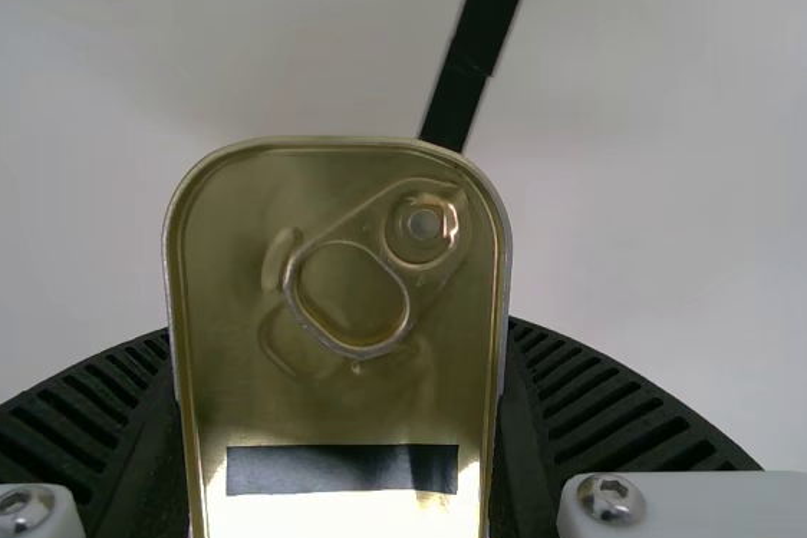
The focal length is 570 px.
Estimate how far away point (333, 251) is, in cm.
8.9
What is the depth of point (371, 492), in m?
0.095
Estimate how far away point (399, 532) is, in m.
0.097
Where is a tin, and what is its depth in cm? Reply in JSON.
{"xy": [346, 395], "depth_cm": 9.3}
